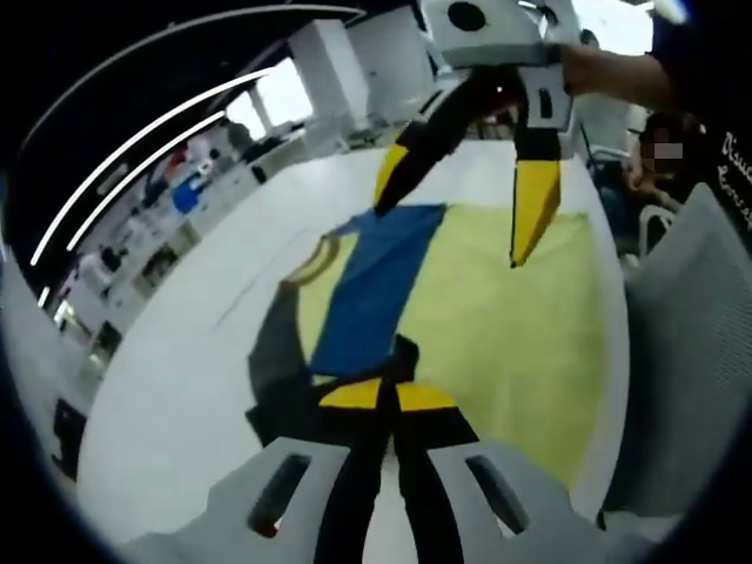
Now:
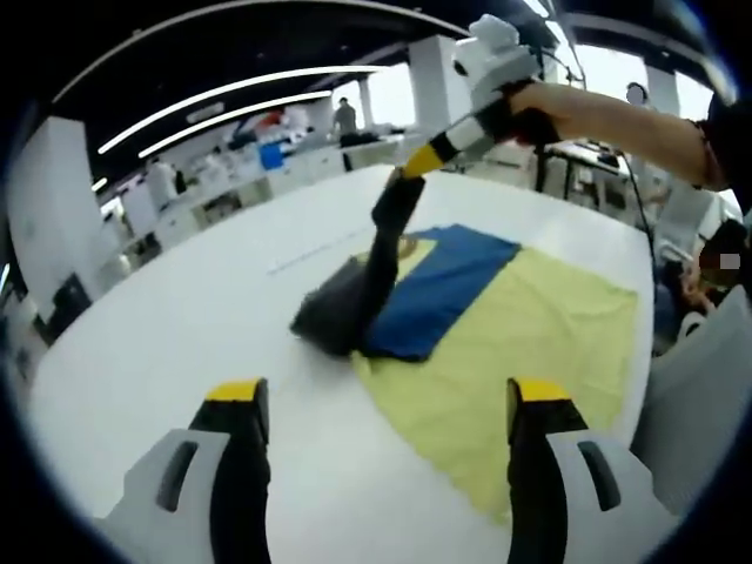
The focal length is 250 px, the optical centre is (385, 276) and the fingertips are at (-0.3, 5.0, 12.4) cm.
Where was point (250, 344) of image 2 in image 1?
[222, 406]
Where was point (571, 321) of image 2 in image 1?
[524, 267]
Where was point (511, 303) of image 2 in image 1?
[454, 271]
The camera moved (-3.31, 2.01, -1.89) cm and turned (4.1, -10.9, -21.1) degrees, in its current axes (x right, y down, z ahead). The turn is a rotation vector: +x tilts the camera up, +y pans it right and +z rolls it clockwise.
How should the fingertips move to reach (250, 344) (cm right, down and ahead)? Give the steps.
In image 1: (222, 406)
Lens distortion: too large to triangulate
Depth by eye ≈ 29.1 cm
Right of the camera ≈ -18.0 cm
Down from the camera ≈ 9.2 cm
From the fingertips = (right, down, depth) - fingertips = (-18.0, 9.2, 29.1) - (-0.3, 5.0, 12.4) = (-17.7, 4.2, 16.7) cm
Would the fingertips close on that exact spot? no
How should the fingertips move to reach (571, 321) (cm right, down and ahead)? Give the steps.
In image 1: (524, 267)
Lens distortion: too large to triangulate
Depth by eye ≈ 24.7 cm
Right of the camera ≈ 23.5 cm
Down from the camera ≈ 5.7 cm
From the fingertips = (right, down, depth) - fingertips = (23.5, 5.7, 24.7) - (-0.3, 5.0, 12.4) = (23.8, 0.7, 12.3) cm
Would the fingertips close on that exact spot? no
